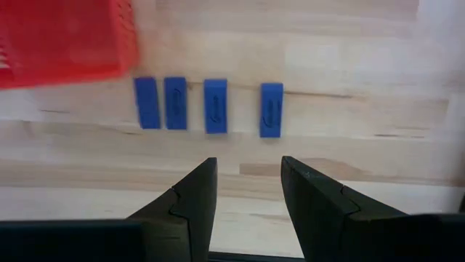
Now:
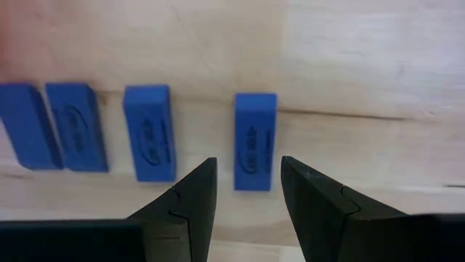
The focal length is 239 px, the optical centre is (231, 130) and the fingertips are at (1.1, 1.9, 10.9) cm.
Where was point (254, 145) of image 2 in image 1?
[271, 110]
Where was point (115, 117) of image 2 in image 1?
[196, 97]
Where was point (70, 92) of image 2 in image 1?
[177, 82]
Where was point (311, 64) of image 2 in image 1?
[299, 68]
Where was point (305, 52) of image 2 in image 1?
[296, 62]
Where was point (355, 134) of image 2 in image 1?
[324, 105]
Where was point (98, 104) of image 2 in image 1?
[187, 89]
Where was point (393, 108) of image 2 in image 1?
[343, 91]
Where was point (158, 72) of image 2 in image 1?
[221, 72]
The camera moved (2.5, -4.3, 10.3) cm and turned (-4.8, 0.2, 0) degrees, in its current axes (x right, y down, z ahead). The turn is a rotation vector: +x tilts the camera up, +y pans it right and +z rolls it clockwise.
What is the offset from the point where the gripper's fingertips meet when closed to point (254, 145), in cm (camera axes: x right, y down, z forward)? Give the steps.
Match in image 1: (271, 110)
Lens distortion: small
Without the rotation = (271, 110) rotated by (4.8, -0.2, 0) degrees = (271, 90)
Shift in y = 90 − 145 = -55 px
Pixels from centre = 90 − 130 = -40 px
Depth = (focal length × move down − pixels from centre × move ahead) ÷ shift = (239 × (-4.3) − (-40) × 10.3) ÷ (-55) = (-1027.7 − (-412)) ÷ (-55) = -615.7 ÷ (-55) = 11.2 cm
Right of the camera = (x − centre x) × depth ÷ focal length = (254 − 231) × 11.2 ÷ 239 = 1.1 cm
Down from the camera = (y − centre y) × depth ÷ focal length = (145 − 130) × 11.2 ÷ 239 = 0.7 cm
Offset = (right, down, depth) − fingertips = (1.1, 0.7, 11.2) − (1.1, 1.9, 10.9) = (0.0, -1.2, 0.3) cm
Between the fingers? maybe
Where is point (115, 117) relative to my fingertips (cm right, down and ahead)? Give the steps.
Match in image 1: (196, 97)
Lens distortion: small
Without the rotation = (196, 97) rotated by (4.8, -0.2, 0) degrees = (195, 76)
Shift in x = 195 − 115 = 80 px
Pixels from centre = 195 − 231 = -36 px
Depth = (focal length × move right − pixels from centre × move ahead) ÷ shift = (239 × 2.5 − (-36) × 10.3) ÷ 80 = (597.5 − (-370.8)) ÷ 80 = 968.3 ÷ 80 = 12.1 cm
Right of the camera = (x − centre x) × depth ÷ focal length = (115 − 231) × 12.1 ÷ 239 = -5.9 cm
Down from the camera = (y − centre y) × depth ÷ focal length = (117 − 130) × 12.1 ÷ 239 = -0.7 cm
Offset = (right, down, depth) − fingertips = (-5.9, -0.7, 12.1) − (1.1, 1.9, 10.9) = (-7.0, -2.6, 1.2) cm
Between the fingers? no
